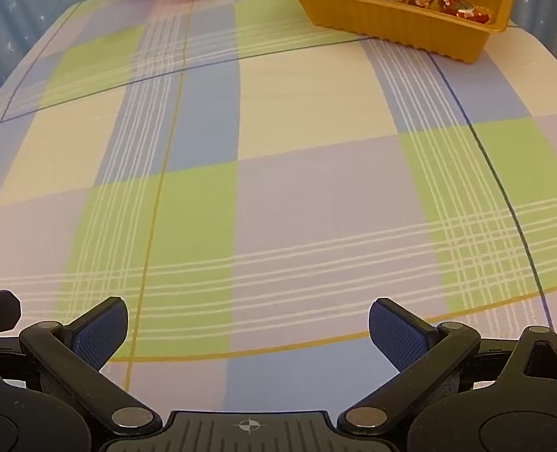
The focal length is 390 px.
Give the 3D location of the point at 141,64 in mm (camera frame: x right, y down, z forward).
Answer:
(-183, -217, 487)

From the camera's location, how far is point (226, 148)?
36.7cm

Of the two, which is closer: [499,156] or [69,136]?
[499,156]

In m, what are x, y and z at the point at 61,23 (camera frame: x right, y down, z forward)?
(-0.454, -0.428, 0.675)

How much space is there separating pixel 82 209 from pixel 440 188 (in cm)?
32.2

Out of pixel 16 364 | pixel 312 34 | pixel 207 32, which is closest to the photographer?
pixel 16 364

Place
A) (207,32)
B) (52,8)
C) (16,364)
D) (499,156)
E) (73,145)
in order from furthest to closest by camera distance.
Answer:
(52,8)
(207,32)
(73,145)
(499,156)
(16,364)

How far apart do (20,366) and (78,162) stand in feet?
1.213

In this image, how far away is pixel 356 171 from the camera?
327 millimetres

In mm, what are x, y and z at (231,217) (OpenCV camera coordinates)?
(-37, -7, 320)

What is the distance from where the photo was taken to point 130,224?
33.1cm

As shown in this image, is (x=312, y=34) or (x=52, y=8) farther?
(x=52, y=8)

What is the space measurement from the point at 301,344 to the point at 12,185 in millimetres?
376

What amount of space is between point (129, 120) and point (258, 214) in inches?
8.41

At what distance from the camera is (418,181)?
0.312m

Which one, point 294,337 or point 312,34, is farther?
point 312,34

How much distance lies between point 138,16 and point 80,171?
0.373 meters

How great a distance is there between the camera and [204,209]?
0.329m

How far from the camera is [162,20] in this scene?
1.845 ft

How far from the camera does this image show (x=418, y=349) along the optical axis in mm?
101

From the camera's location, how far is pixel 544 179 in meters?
0.290

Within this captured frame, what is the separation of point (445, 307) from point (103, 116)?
0.414 metres

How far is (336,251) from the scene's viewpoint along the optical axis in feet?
0.942
